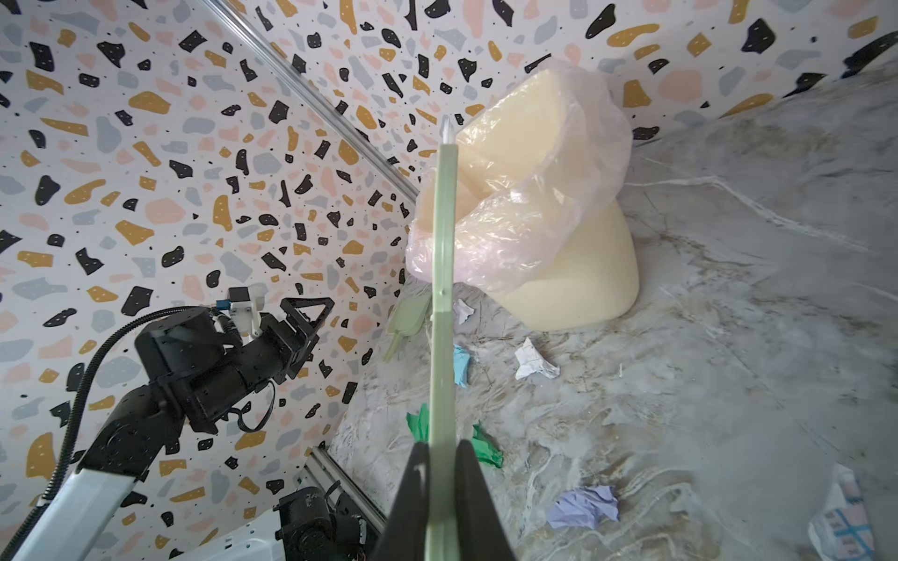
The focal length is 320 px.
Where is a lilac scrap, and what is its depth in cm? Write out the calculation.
Location: (578, 509)
Edges: (547, 511), (617, 505)
Size in the image = √((617 - 547)² + (511 - 505)²) = 70 px
Physical size ≈ 8.3 cm
Depth = focal length × physical size / size in the image = 320 × 8.3 / 70 = 37.9 cm
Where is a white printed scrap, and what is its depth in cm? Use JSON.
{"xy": [531, 361], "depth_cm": 47.3}
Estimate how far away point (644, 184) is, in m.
0.525
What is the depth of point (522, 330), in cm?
54.4
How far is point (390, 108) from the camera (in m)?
0.779
